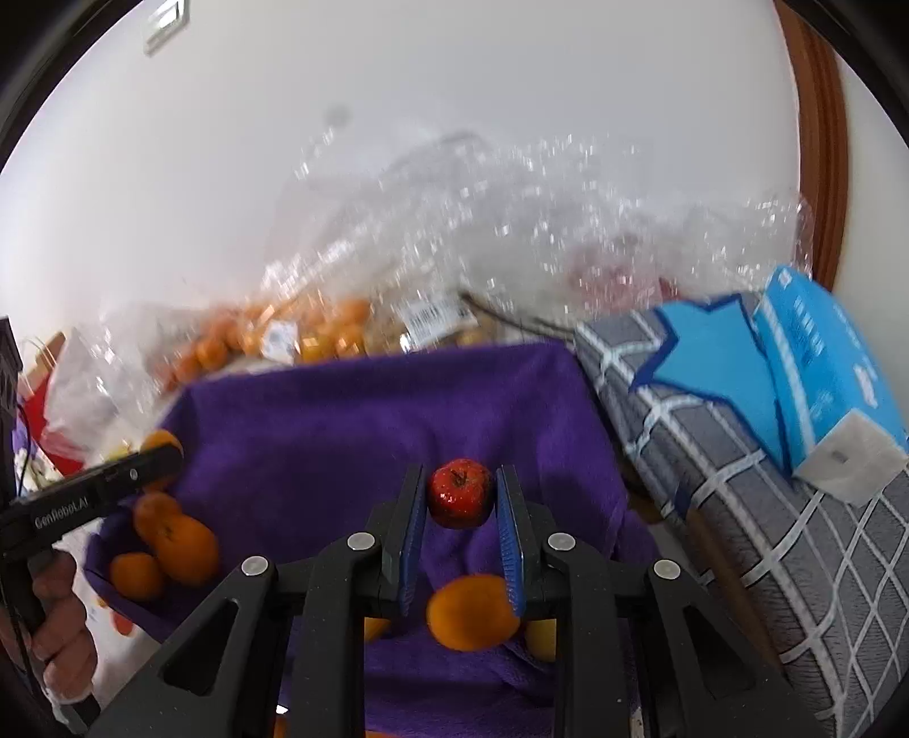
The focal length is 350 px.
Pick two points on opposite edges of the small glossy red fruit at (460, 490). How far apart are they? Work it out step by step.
Actual span ≈ 2.5 cm
Edges: (460, 458), (460, 529)
Apparent span = 529 - 458 = 71 px
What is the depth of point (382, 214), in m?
0.31
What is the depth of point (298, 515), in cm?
18.2
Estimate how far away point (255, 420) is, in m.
0.25
